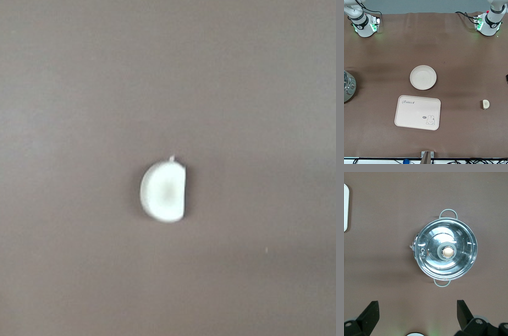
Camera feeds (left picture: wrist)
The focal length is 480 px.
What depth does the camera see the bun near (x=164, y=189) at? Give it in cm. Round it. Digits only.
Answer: 52
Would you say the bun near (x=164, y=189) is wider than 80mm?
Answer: No
